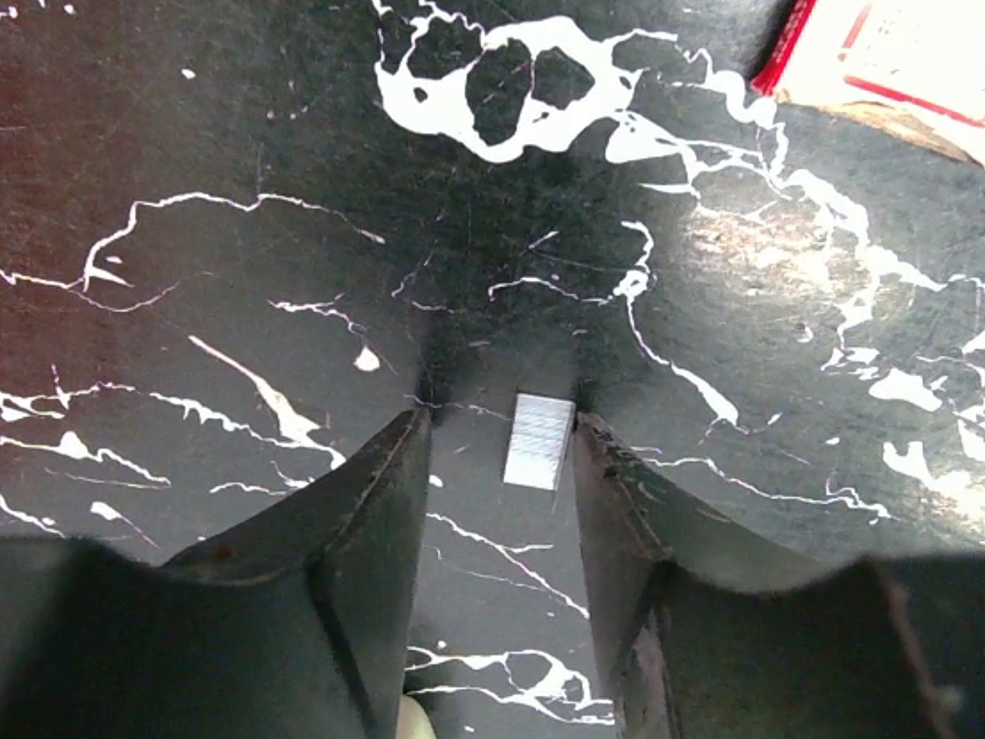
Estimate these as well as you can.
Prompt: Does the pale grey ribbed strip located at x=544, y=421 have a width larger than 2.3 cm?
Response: nope

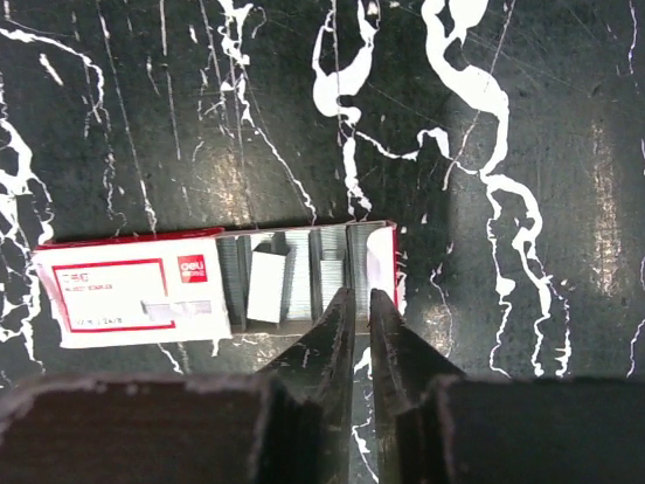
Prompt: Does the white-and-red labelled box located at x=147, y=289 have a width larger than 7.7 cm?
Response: nope

